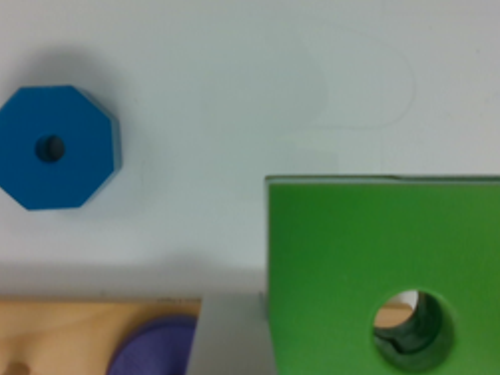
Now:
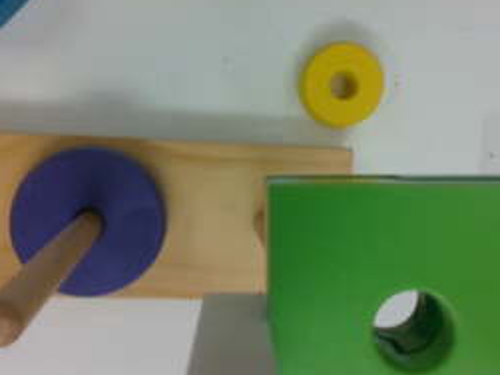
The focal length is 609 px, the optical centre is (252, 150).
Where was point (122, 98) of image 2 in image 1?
[197, 260]
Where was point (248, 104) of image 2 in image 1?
hidden
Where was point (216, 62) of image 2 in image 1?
hidden
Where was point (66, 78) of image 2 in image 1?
[148, 243]
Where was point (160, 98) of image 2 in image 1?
[231, 259]
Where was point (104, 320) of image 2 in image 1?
out of view
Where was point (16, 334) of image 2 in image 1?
out of view
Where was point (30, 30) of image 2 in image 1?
[117, 202]
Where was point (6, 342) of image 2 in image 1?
out of view
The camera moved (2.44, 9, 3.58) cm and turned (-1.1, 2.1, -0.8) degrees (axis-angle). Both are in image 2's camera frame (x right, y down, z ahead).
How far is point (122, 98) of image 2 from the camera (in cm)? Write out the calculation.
Same point in image 1: (197, 260)
Lens distortion: small
With the camera's turn undone = (197, 260) rotated by (1.1, -2.1, 0.8) degrees = (173, 247)
Shift in y = 247 - 98 = 149 px
Pixels from centre = 247 - 150 = 97 px
Depth = (focal length * move down - pixels from centre * move ahead) / shift = (609 * 9 - 97 * 3.58) / 149 = (5481 - 347.26) / 149 = 5133.74 / 149 = 34.5 cm
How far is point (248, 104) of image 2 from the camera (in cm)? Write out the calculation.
Same point in image 1: hidden, so can't triangulate
Depth by eye ~ 35.2 cm
